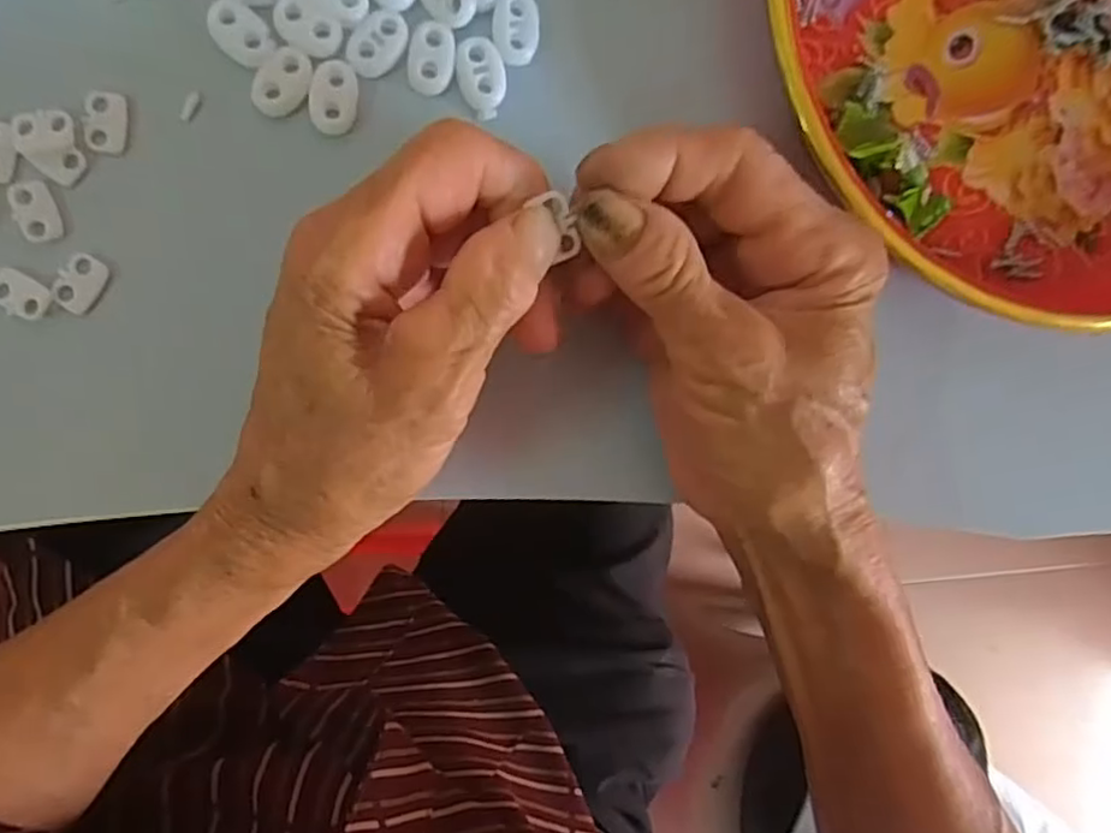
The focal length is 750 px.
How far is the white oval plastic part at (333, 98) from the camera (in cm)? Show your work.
Endpoints: (336, 59), (330, 137)
True size ≈ 2.5 cm
Size in the image = sqrt((336 - 330)^2 + (137 - 59)^2) = 78 px
Depth = focal length * true size / size in the image = 750 * 2.5 / 78 = 24.0 cm
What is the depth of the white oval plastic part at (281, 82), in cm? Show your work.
Endpoints: (281, 46), (281, 118)
True size ≈ 2.3 cm
Size in the image = 118 - 46 = 72 px
Depth = focal length * true size / size in the image = 750 * 2.3 / 72 = 24.0 cm
